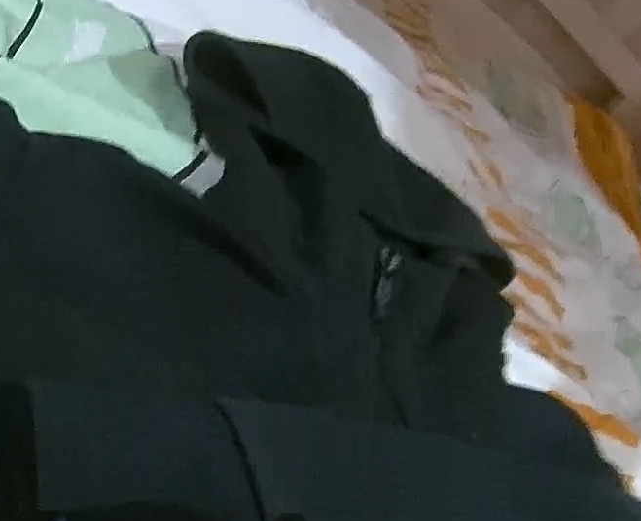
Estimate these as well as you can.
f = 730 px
> Give me the depth of the surface at [175, 36]. (Unit: centimeters) A rough figure will do. Digits only.
40
> quick check: the dark navy hooded zip jacket near [6, 281] or the surface at [550, 449] closer to cam?
dark navy hooded zip jacket near [6, 281]
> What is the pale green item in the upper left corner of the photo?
A piece of fabric with black edging
> Determine the distance from the dark navy hooded zip jacket near [6, 281] to the surface at [80, 469]. (Unit: centimeters) A rough figure will do. Digits only.
6
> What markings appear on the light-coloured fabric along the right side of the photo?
The fabric bears orange streaks and faint grey-green patches on a pale background.
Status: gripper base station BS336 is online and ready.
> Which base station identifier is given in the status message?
The base station identifier given is BS336.
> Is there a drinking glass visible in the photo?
No, there is not.
